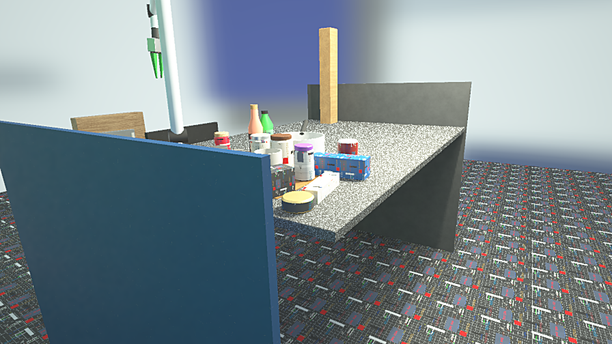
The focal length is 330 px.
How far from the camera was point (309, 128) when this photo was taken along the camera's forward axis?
89.60 inches

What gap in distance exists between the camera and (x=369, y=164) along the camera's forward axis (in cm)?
111.9

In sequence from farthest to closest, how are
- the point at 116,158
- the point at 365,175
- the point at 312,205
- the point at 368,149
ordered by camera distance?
the point at 368,149
the point at 365,175
the point at 312,205
the point at 116,158

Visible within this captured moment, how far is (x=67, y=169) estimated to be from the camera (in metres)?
0.855

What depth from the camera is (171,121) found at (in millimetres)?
1146

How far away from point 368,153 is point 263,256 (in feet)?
3.399

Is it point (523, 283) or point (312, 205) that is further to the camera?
point (523, 283)

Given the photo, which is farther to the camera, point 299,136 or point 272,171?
point 299,136

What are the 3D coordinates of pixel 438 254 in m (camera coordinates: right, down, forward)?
(0.943, 0.592, 2.366)

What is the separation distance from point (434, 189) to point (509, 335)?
1.002 metres

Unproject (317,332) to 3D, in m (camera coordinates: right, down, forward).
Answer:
(0.060, 0.809, 1.676)

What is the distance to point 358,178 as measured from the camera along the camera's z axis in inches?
43.14

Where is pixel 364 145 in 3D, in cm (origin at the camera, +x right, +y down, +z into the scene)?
(29.2, -13.1, 165.7)

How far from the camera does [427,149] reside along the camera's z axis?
1.528 metres

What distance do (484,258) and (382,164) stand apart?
5.002 ft

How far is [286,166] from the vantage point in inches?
39.11

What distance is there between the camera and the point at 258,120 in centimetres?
137.7

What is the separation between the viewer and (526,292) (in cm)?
193.6

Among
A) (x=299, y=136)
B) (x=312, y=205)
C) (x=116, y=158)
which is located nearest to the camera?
(x=116, y=158)

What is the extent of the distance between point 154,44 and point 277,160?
927mm

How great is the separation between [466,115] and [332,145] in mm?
1016

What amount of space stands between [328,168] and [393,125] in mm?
1348
